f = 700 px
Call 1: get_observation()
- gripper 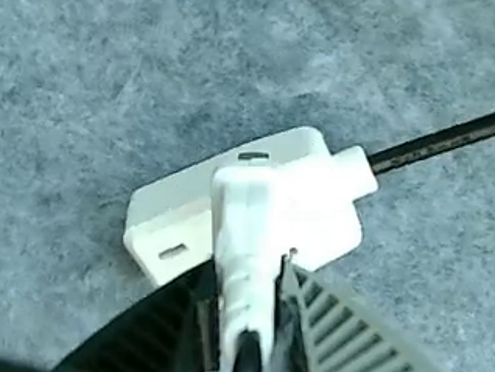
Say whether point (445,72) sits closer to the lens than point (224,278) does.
no
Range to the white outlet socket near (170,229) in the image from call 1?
0.156 metres
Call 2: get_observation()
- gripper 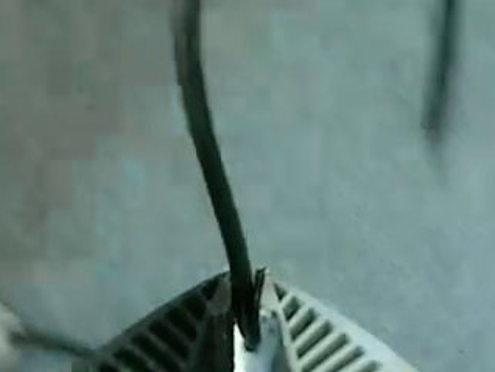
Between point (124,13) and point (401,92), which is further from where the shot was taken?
point (124,13)
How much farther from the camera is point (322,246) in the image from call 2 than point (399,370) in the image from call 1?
0.122 metres
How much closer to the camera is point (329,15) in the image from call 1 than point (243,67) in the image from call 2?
0.080 metres
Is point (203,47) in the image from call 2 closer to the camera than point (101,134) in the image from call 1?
no
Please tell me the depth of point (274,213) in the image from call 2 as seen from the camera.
0.229 metres
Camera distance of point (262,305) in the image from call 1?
0.122 metres
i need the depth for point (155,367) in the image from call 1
0.105 metres
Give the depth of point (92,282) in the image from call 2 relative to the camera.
0.252 metres
